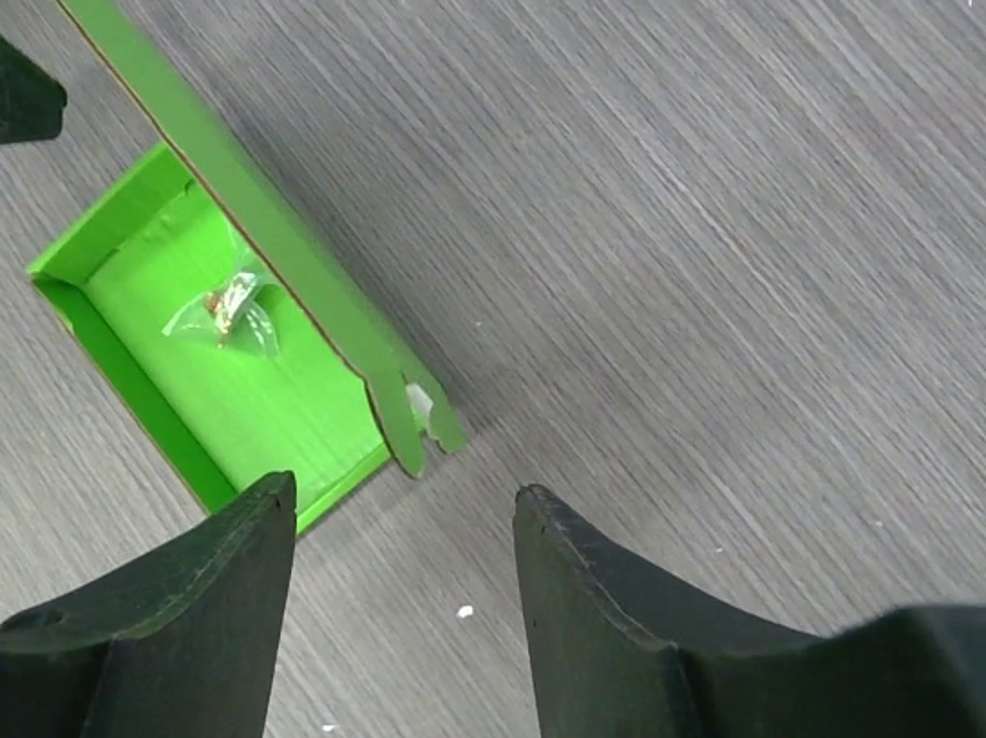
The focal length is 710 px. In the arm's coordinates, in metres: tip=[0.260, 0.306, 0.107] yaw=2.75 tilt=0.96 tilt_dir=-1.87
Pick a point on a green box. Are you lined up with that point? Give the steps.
Green box: pixel (346, 402)
Where the gripper would land, going straight down: (442, 482)
Gap right in the picture: about -0.033 m
Gap up in the picture: about 0.027 m
Picture right, in the arm's axes = (cos(yaw), sin(yaw)) = (cos(2.75), sin(2.75)) = (-0.924, 0.382)
Picture up, in the arm's axes = (-sin(yaw), cos(yaw)) = (-0.382, -0.924)
Move = gap right * picture right + gap up * picture up = -0.033 * (-0.924, 0.382) + 0.027 * (-0.382, -0.924) = (0.020, -0.038) m
Goal = tip + move = (0.260, 0.306) + (0.020, -0.038) = (0.280, 0.268) m
Length of the move = sqrt(0.020^2 + (-0.038)^2) = 0.043 m
Lined up (within 0.02 m)? 0.043 >= 0.02, so no
